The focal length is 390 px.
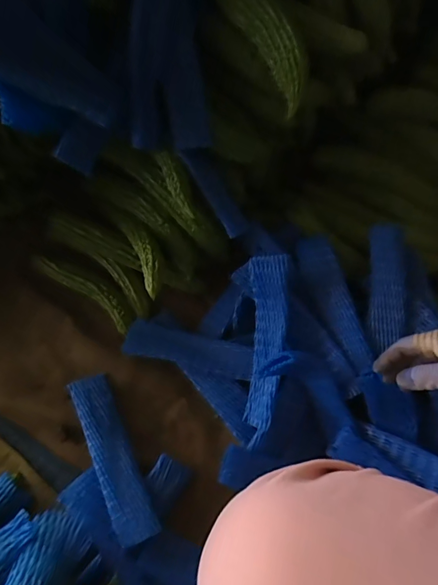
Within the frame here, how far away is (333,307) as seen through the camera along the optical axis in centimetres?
53.6

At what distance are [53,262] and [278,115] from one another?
42.3cm

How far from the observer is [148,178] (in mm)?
573

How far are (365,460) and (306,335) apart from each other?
18.0cm

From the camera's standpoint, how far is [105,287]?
2.061 ft

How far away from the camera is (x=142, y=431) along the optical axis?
1.896 feet

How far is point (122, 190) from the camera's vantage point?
0.61 m

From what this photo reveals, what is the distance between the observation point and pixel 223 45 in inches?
19.15

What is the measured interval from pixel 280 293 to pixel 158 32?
35.3 centimetres

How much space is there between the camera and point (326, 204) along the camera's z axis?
0.64 meters

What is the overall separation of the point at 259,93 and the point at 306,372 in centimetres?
37.5

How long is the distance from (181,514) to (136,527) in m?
0.07

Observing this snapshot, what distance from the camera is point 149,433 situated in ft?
1.90

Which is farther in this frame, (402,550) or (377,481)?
(377,481)

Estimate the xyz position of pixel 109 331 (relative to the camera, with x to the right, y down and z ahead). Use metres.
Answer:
(-0.179, 0.064, 0.634)

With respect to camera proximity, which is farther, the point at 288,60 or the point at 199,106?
the point at 199,106

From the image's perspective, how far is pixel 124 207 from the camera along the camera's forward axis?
620 millimetres

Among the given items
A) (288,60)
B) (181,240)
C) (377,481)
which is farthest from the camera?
(181,240)

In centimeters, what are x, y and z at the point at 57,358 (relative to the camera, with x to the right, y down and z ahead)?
(-25.7, 10.6, 61.9)

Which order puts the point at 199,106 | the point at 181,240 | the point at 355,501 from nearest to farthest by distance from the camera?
the point at 355,501 < the point at 199,106 < the point at 181,240

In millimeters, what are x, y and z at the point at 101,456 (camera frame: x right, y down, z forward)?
(-162, 226, 534)

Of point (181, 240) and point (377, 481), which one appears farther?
point (181, 240)

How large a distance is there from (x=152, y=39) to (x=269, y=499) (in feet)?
1.62
